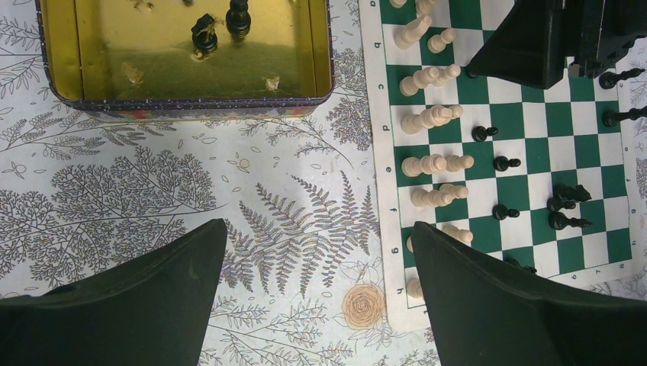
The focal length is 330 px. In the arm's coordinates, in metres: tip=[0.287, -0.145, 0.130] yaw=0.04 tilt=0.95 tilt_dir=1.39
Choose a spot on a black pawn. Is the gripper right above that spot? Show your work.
Black pawn: pixel (481, 133)
Spot straight below the gripper: (278, 215)
Gap right in the picture ≈ 0.193 m
Gap up in the picture ≈ 0.077 m
Picture right, in the arm's axes = (cos(yaw), sin(yaw)) = (cos(0.04), sin(0.04)) = (0.999, 0.040)
Picture up, in the arm's axes = (-sin(yaw), cos(yaw)) = (-0.040, 0.999)
Move = gap right * picture right + gap up * picture up = 0.193 * (0.999, 0.040) + 0.077 * (-0.040, 0.999) = (0.190, 0.085) m
New position = tip + move = (0.287, -0.145) + (0.190, 0.085) = (0.477, -0.060) m
Distance to move = sqrt(0.190^2 + 0.085^2) = 0.208 m
Lined up (within 0.02 m)? 0.208 >= 0.02, so no
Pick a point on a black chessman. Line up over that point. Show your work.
Black chessman: pixel (560, 221)
Spot straight below the gripper: (278, 215)
Gap right in the picture ≈ 0.290 m
Gap up in the picture ≈ -0.009 m
Picture right, in the arm's axes = (cos(yaw), sin(yaw)) = (cos(0.04), sin(0.04)) = (0.999, 0.040)
Picture up, in the arm's axes = (-sin(yaw), cos(yaw)) = (-0.040, 0.999)
Move = gap right * picture right + gap up * picture up = 0.290 * (0.999, 0.040) + (-0.009) * (-0.040, 0.999) = (0.290, 0.003) m
New position = tip + move = (0.287, -0.145) + (0.290, 0.003) = (0.577, -0.142) m
Distance to move = sqrt(0.290^2 + 0.003^2) = 0.290 m
Lined up before moving (within 0.02 m)? 0.290 >= 0.02, so no
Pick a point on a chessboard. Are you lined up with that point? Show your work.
Chessboard: pixel (574, 152)
Spot straight below the gripper: (278, 215)
Gap right in the picture ≈ 0.322 m
Gap up in the picture ≈ 0.066 m
Picture right, in the arm's axes = (cos(yaw), sin(yaw)) = (cos(0.04), sin(0.04)) = (0.999, 0.040)
Picture up, in the arm's axes = (-sin(yaw), cos(yaw)) = (-0.040, 0.999)
Move = gap right * picture right + gap up * picture up = 0.322 * (0.999, 0.040) + 0.066 * (-0.040, 0.999) = (0.319, 0.079) m
New position = tip + move = (0.287, -0.145) + (0.319, 0.079) = (0.606, -0.066) m
Distance to move = sqrt(0.319^2 + 0.079^2) = 0.329 m
Lined up (within 0.02 m)? 0.329 >= 0.02, so no
